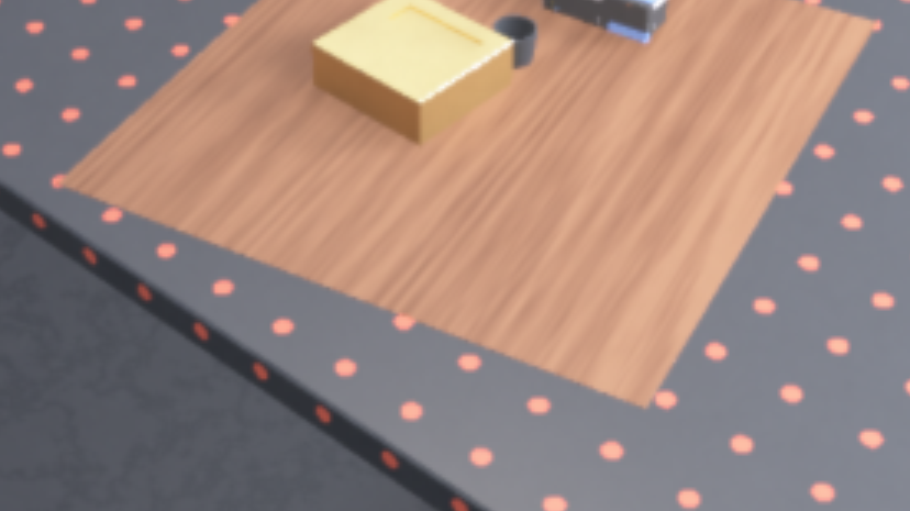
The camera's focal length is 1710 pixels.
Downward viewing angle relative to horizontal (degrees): 42
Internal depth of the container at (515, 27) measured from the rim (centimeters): 2
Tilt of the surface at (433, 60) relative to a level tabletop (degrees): 3
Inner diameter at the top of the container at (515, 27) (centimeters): 3
